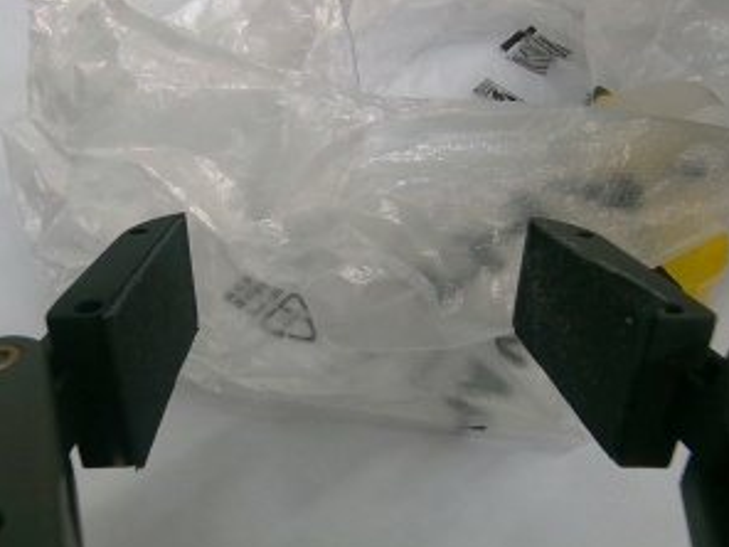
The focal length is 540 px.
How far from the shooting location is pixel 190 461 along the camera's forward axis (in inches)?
5.36

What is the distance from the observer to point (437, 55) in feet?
0.79

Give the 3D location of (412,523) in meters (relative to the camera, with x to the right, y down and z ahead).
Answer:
(0.012, 0.063, 0.137)

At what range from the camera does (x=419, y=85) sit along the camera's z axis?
0.754 ft

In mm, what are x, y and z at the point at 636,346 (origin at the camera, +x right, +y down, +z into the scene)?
(37, 10, 77)

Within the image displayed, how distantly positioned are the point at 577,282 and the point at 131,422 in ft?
0.24

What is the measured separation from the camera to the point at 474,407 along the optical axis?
150 mm

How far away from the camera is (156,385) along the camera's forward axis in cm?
8.5

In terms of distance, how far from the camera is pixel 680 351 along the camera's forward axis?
75mm

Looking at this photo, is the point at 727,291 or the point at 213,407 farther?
the point at 727,291

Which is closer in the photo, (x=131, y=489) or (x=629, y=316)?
(x=629, y=316)

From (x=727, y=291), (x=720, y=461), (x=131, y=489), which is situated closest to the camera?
(x=720, y=461)

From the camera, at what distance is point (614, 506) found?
0.15 meters

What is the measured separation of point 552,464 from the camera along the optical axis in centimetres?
15.1

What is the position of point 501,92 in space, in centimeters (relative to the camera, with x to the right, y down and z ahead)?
(5.7, -7.7, 23.1)

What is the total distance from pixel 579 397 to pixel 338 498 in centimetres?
7.4

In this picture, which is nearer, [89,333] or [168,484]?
[89,333]

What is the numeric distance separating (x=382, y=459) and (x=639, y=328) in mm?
87

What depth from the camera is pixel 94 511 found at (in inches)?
4.96

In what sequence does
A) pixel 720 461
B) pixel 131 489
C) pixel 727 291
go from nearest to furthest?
pixel 720 461, pixel 131 489, pixel 727 291

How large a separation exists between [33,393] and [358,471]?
97mm

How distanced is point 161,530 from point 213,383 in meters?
0.04
